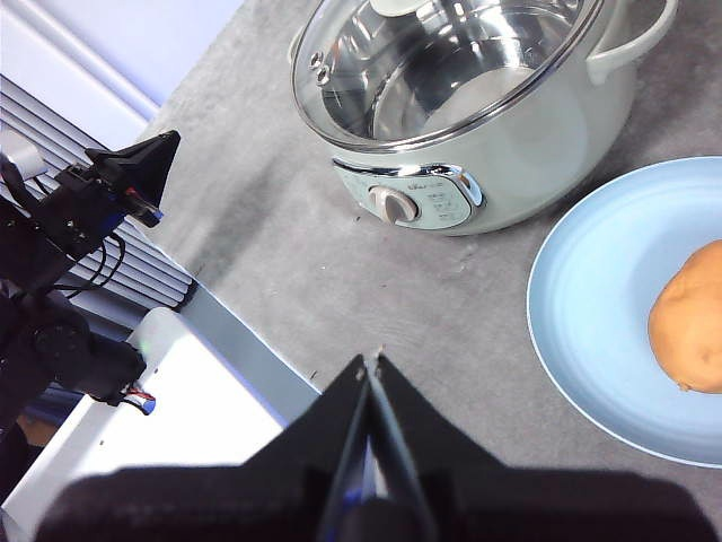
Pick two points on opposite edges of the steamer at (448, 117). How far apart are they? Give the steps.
Actual size ≈ 23.9 cm
Edge pixels: (301, 117), (627, 117)
Size in pixels = 627 − 301 = 326 px
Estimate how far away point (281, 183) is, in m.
0.582
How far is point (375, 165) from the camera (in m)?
0.354
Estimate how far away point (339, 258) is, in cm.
49.4
